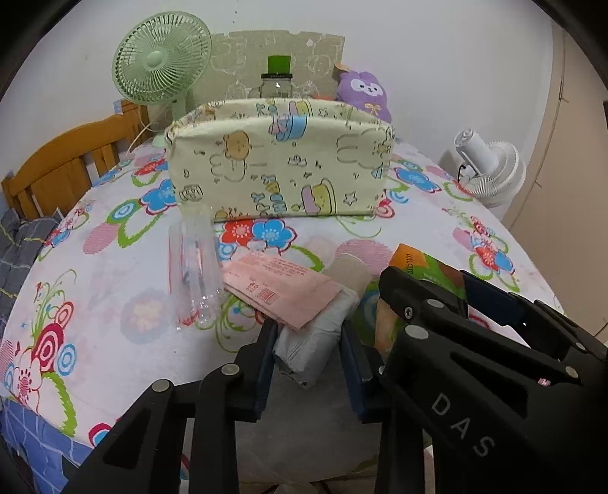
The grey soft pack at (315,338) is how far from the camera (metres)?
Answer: 0.099 m, roughly.
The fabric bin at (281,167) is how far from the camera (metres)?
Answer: 0.176 m, roughly.
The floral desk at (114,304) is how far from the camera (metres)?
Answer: 0.137 m, roughly.
